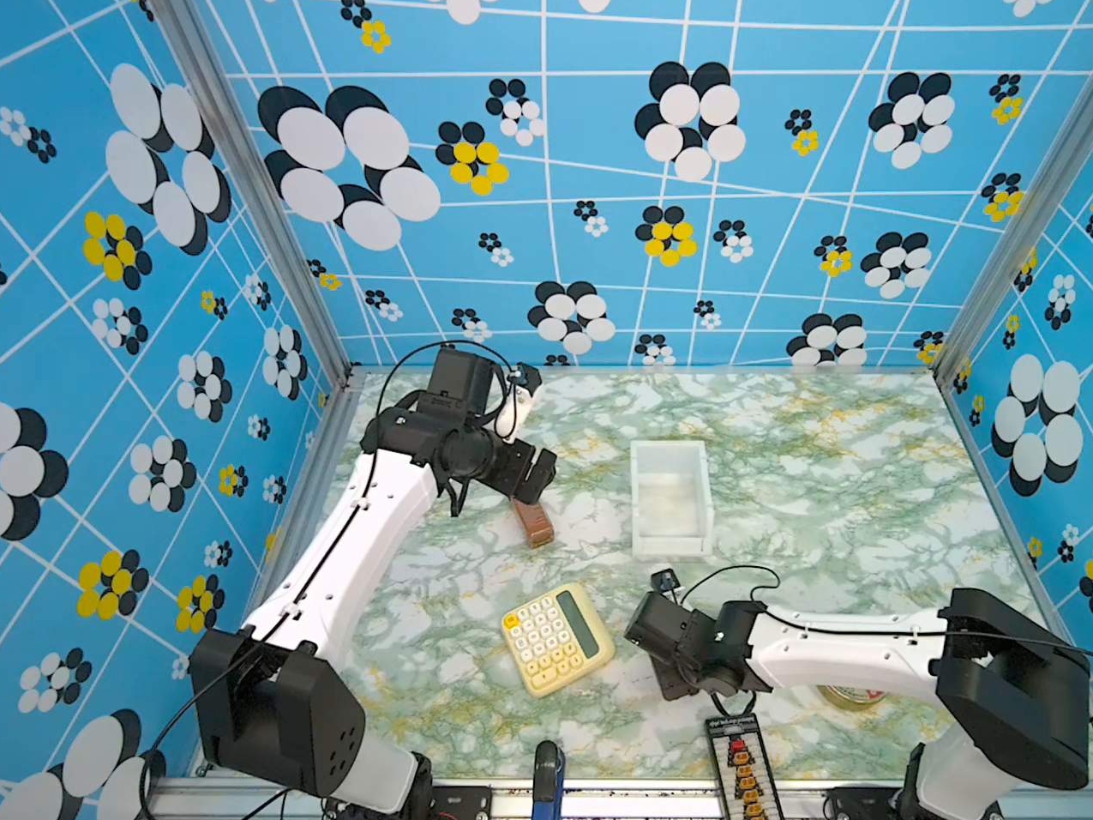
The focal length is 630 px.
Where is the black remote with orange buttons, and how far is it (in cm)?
(748, 788), 75.4 cm
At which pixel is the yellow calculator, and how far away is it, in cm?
(555, 639), 86.9 cm
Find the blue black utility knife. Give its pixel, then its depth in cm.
(549, 758), 75.4 cm
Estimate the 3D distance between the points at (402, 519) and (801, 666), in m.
0.372
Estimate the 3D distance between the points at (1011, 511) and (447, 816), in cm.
98.9
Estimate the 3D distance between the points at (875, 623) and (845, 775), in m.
0.384
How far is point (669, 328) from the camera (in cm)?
121.1
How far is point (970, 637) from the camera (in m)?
0.500
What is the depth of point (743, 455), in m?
1.101
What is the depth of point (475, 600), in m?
0.937
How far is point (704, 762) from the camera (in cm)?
79.3
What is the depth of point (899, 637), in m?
0.499
